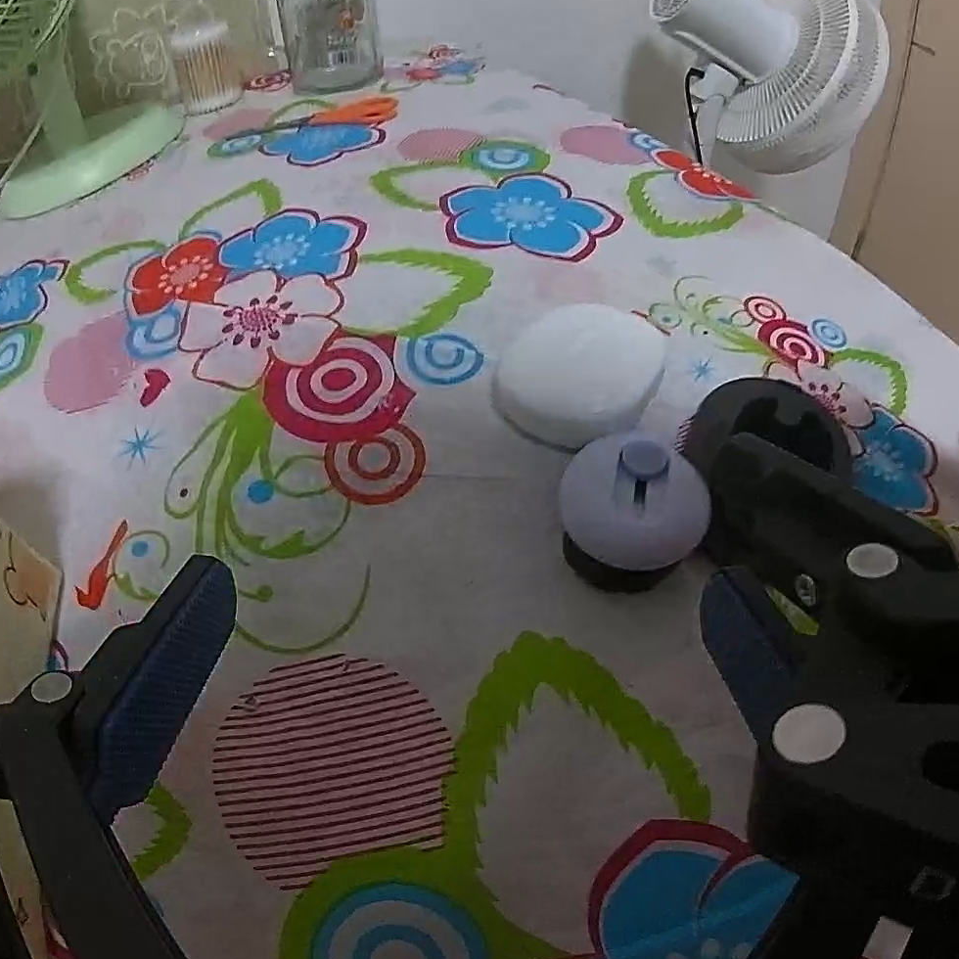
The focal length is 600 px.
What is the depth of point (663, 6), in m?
0.544
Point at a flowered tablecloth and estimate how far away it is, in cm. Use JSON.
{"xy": [360, 689], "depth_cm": 13.1}
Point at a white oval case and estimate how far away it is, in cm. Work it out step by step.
Pixel: (578, 371)
Edges: (505, 345), (649, 402)
Size in pixels = sqrt((649 - 505)^2 + (402 - 345)^2) = 155 px
Physical size ≈ 4.7 cm
Depth = focal length * physical size / size in pixels = 600 * 4.7 / 155 = 18.2 cm
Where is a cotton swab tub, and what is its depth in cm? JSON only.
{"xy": [206, 64], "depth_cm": 42.6}
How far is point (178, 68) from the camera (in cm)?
42.6
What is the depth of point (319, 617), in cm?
14.4
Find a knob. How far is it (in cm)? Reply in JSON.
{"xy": [633, 504], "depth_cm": 14.2}
